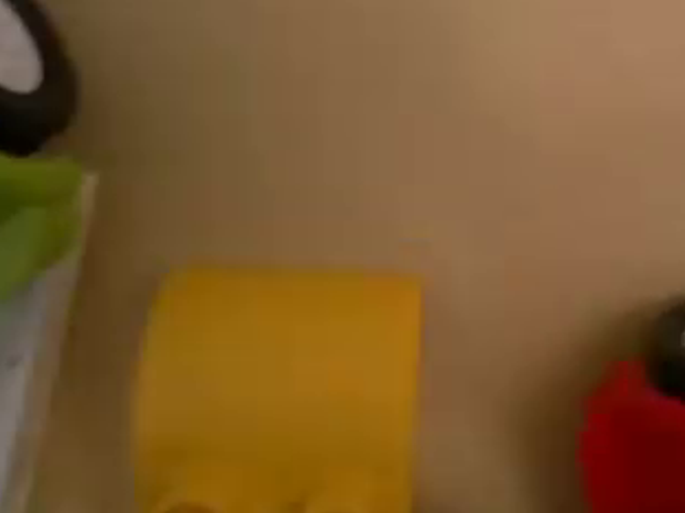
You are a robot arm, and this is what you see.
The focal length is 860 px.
How far does the spot at pixel x=410, y=205 lie from the point of view of this shot, in millimetres?
108 mm
Say how far the spot at pixel x=410, y=205 is from the spot at pixel x=602, y=247. Use millimetres.
25 mm
What is the depth value of the spot at pixel x=602, y=247, in millimetres?
107 mm
What depth does the camera see the spot at pixel x=161, y=126 at, in millimetres?
109 mm
What's the z-distance of the spot at pixel x=419, y=408 from the camera, in millimetres?
115 mm
Compute the depth of the spot at pixel x=483, y=102 in camera coordinates. Use millimetres.
104 mm
Checking: how far is the spot at pixel x=390, y=188 from my camera right now, in millimetres?
108 mm
